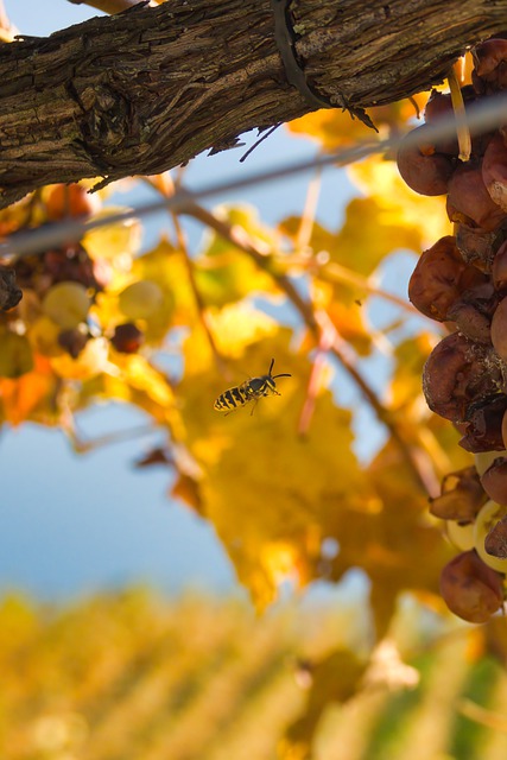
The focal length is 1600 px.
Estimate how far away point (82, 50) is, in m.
0.287
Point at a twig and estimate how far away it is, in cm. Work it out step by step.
Position in the image: (336, 346)
Opposite edges: (194, 203), (438, 491)
Span in pixels = √((438 - 194)² + (491 - 203)²) = 377 px
True span ≈ 10.2 cm
Depth = focal length · true span / span in pixels = 1600 · 10.2 / 377 = 43.3 cm
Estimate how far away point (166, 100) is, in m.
0.282
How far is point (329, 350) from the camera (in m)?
0.434
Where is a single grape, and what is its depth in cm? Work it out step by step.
Position in the image: (442, 279)
Opposite edges: (423, 312), (455, 240)
Span in pixels = √((455 - 423)² + (312 - 240)²) = 79 px
True span ≈ 1.4 cm
Depth = focal length · true span / span in pixels = 1600 · 1.4 / 79 = 28.4 cm
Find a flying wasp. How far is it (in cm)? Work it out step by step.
Position in the image: (248, 392)
Opposite edges: (215, 409), (287, 373)
Span in pixels = √((287 - 215)² + (409 - 373)²) = 80 px
True span ≈ 1.8 cm
Depth = focal length · true span / span in pixels = 1600 · 1.8 / 80 = 36.0 cm
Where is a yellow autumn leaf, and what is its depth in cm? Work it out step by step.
Position in the image: (268, 469)
Opposite edges: (252, 343), (273, 597)
Span in pixels = √((273 - 252)² + (597 - 343)²) = 255 px
True span ≈ 6.7 cm
Depth = focal length · true span / span in pixels = 1600 · 6.7 / 255 = 42.0 cm
